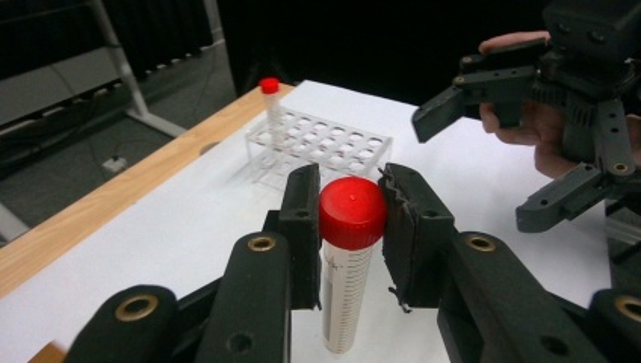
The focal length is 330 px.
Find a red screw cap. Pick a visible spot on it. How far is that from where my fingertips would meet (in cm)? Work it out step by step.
Where the fingertips would meet: pixel (348, 203), depth ≈ 11.4 cm
Red screw cap: pixel (353, 207), depth ≈ 8.6 cm
Forward = object depth - fingertip depth = 8.6 - 11.4 = -2.8 cm
Right of the fingertips ≈ -0.1 cm
Down from the fingertips ≈ -0.1 cm
Total distance = √(forward² + right² + down²) = √((-2.8)² + (-0.1)² + (-0.1)²) = 2.8 cm
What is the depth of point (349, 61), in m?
1.11
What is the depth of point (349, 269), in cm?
9.7
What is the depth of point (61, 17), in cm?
160.2
